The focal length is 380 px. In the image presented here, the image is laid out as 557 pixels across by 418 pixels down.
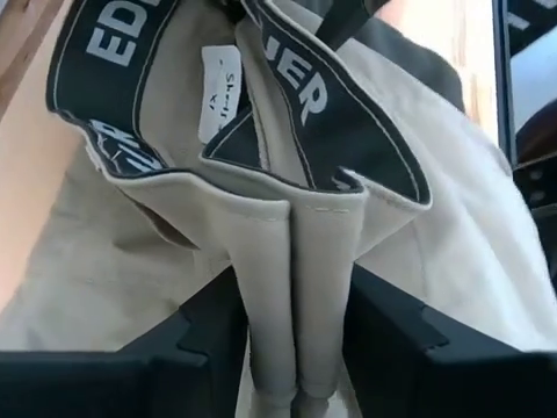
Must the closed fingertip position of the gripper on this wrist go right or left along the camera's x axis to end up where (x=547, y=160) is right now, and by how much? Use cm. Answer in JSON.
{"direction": "right", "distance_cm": 20.1}

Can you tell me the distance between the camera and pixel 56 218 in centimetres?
19.8

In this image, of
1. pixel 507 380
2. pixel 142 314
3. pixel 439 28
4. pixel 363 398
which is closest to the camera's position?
pixel 507 380

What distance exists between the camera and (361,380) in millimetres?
85

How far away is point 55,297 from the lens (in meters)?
0.19

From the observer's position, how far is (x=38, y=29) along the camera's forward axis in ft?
0.73

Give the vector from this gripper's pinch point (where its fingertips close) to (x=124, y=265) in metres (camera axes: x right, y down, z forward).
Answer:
(-0.088, 0.011, 0.091)

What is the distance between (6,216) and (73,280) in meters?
0.05

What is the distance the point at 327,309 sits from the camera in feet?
0.27

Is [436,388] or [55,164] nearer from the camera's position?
[436,388]

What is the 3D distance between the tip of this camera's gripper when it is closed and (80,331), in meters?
0.14

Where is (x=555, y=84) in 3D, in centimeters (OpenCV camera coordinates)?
(118.6, -53.6, 168.1)

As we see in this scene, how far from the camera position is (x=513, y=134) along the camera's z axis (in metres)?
0.36

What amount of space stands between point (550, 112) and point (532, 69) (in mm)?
1245

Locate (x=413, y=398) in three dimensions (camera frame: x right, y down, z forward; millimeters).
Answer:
(23, 32, 64)

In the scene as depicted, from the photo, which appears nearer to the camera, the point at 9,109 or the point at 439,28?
the point at 9,109

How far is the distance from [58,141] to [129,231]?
0.224 ft

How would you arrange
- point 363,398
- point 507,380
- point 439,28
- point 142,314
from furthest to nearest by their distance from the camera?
point 439,28 → point 142,314 → point 363,398 → point 507,380

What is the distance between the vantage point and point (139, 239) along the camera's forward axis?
0.20 metres

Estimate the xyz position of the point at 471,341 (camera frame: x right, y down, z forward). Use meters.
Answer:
(0.032, 0.022, 0.063)

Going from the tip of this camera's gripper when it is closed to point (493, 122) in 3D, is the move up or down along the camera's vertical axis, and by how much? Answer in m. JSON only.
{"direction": "up", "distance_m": 0.099}

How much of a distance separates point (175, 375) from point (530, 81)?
6.496ft

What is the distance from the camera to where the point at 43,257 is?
19.1cm

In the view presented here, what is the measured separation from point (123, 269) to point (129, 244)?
14mm

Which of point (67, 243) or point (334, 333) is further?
point (67, 243)

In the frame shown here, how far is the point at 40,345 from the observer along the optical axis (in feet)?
0.58

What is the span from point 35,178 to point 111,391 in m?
0.21
